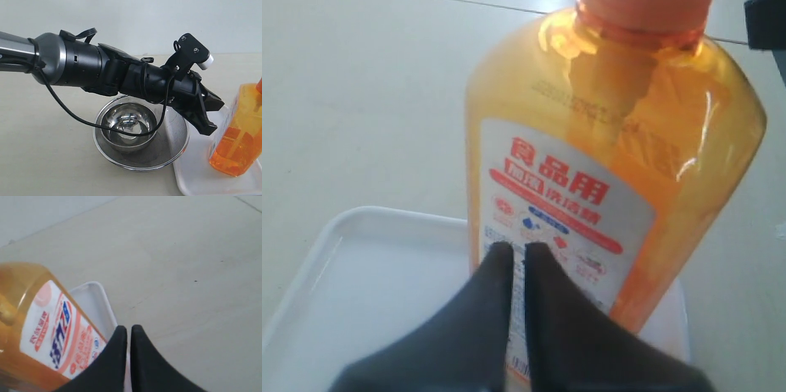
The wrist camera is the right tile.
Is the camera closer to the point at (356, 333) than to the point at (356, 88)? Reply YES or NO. YES.
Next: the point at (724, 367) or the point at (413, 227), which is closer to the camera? The point at (724, 367).
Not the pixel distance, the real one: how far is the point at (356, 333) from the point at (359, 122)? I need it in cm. 19.8 cm.
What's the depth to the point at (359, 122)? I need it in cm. 38.8 cm.
